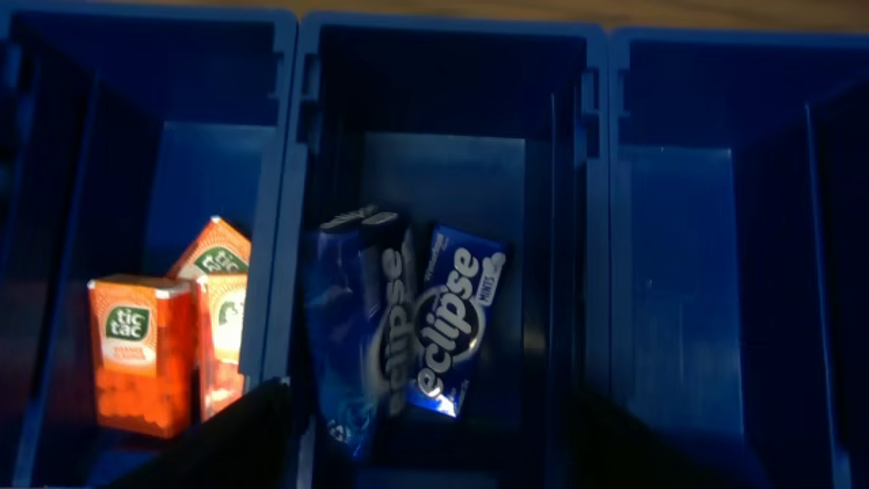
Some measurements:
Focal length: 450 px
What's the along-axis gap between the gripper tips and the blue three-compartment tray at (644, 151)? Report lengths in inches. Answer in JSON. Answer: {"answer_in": 5.5}
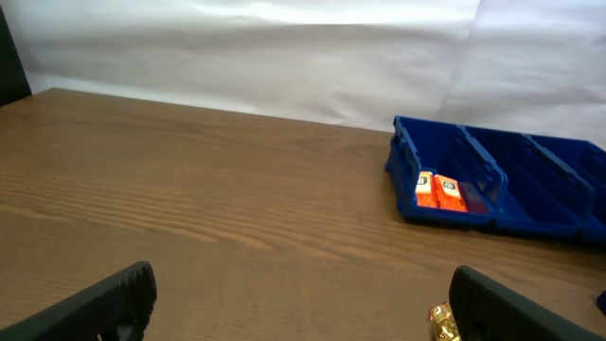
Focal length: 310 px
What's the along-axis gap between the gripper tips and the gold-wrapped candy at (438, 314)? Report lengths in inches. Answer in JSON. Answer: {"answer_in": 4.7}
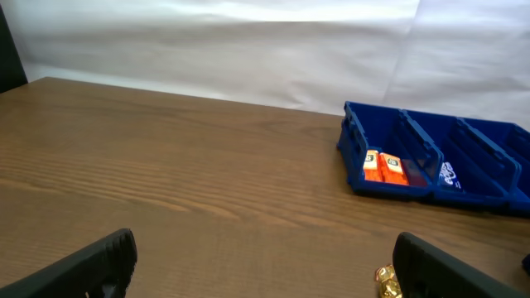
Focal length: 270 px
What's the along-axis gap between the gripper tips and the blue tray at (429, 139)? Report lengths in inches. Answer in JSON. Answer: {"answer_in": 11.1}
